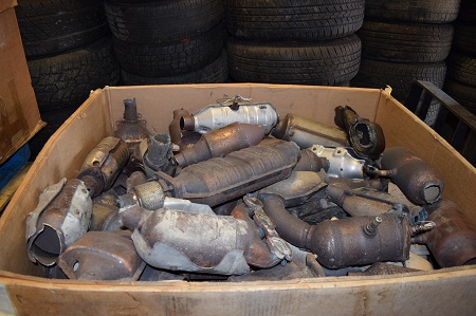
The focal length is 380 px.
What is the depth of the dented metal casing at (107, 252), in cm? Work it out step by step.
Opposite edges: (58, 264), (145, 264)
True span: about 20.6 cm
Apparent span = 145 - 58 = 87 px
Depth = focal length * true span / apparent span = 380 * 20.6 / 87 = 90.0 cm
